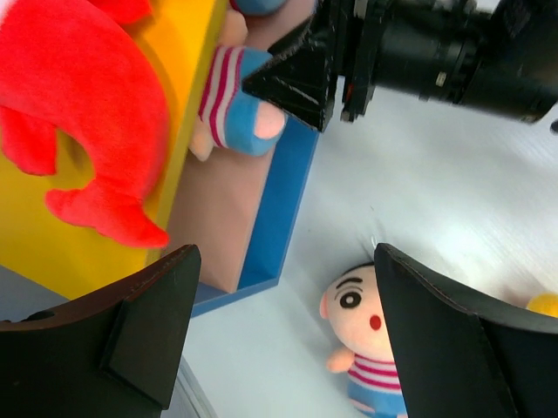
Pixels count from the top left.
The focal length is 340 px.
Estimate how far the yellow top board seen at (68, 259) sits to the left or right of the gripper tips.
(a) left by 146 mm
(b) right by 146 mm
Answer:
a
teleop check: sideways distance from claw to the pink-faced doll seen at (351, 305)?
(a) left by 68 mm
(b) right by 68 mm
Answer:
b
Forward distance along the gripper's pointing direction, fingertips to the pink-faced doll seen at (351, 305)?
(a) 67 mm
(b) 261 mm
(c) 132 mm
(d) 34 mm
Answer:
a
